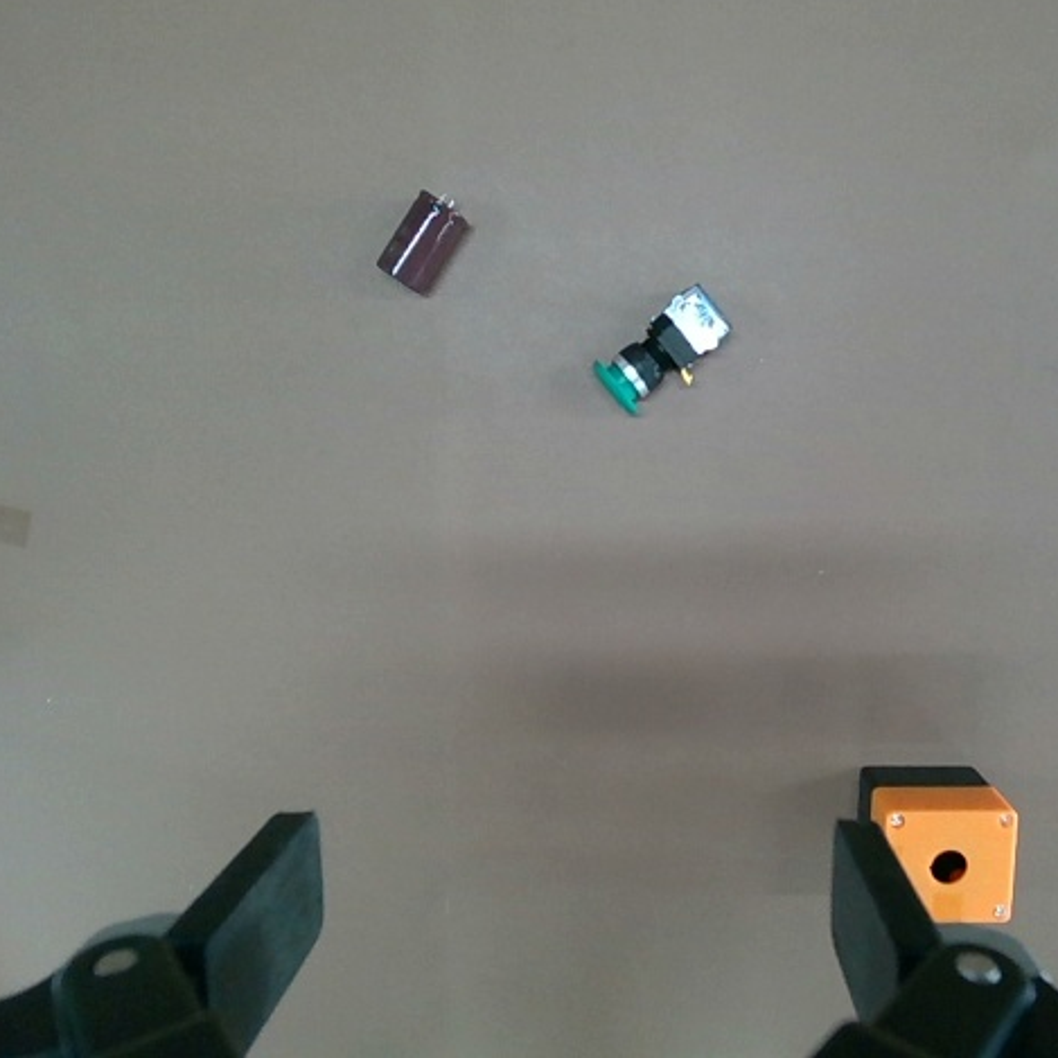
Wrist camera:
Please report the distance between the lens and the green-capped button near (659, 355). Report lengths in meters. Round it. 0.50
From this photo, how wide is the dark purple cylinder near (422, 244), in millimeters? 34
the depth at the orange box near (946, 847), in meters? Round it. 0.51
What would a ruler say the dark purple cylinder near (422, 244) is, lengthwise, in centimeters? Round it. 5
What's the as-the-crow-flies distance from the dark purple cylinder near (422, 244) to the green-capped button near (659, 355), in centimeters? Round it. 15
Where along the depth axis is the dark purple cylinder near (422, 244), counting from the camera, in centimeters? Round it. 50
